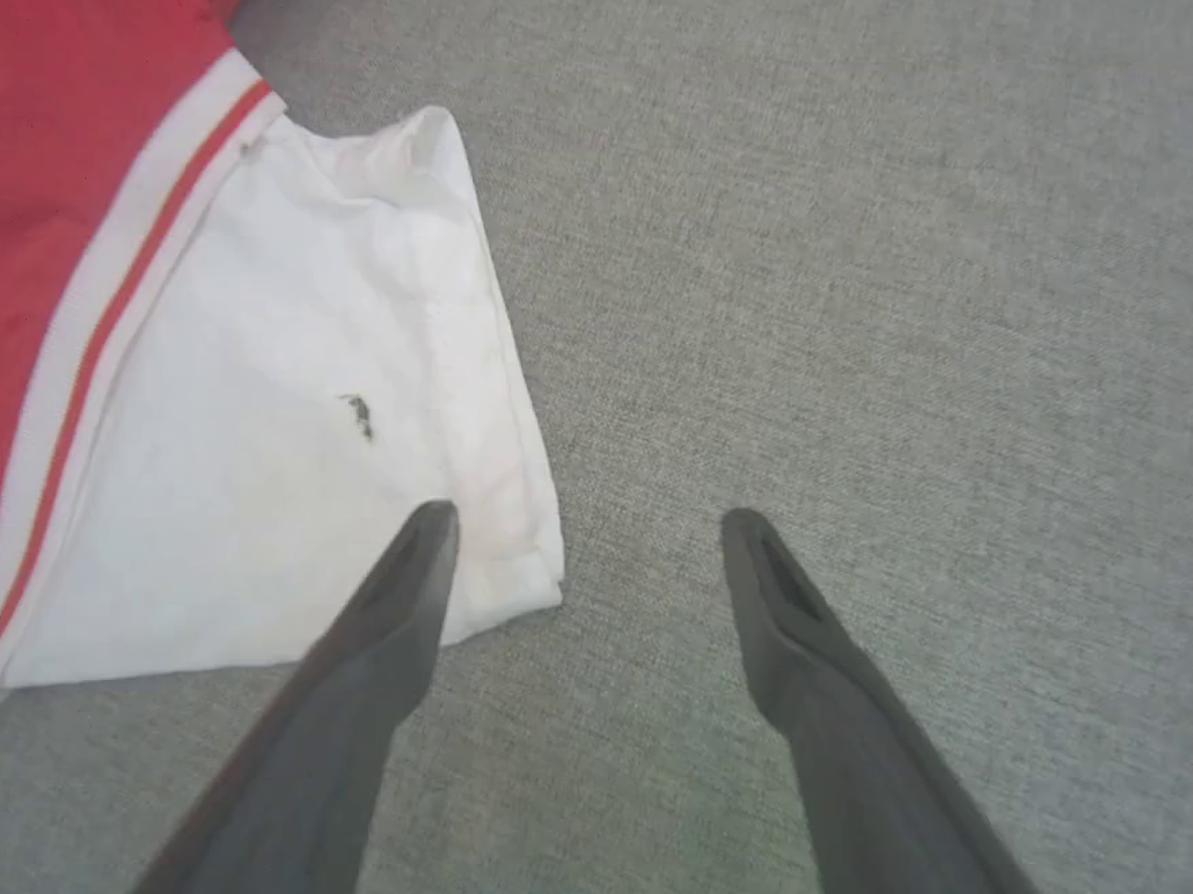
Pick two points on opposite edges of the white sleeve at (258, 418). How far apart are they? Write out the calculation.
True size ≈ 11.5 cm
Edge pixels: (233, 169), (284, 662)
Apparent size = sqrt((284 - 233)^2 + (662 - 169)^2) = 496 px
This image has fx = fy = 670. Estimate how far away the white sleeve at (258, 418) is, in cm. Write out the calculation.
Distance = focal length * true size / apparent size = 670 * 11.5 / 496 = 15.5 cm
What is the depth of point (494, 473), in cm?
14.1
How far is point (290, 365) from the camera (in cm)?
14.9
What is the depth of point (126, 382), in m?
0.152
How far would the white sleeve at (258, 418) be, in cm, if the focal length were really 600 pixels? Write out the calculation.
Distance = focal length * true size / apparent size = 600 * 11.5 / 496 = 13.9 cm
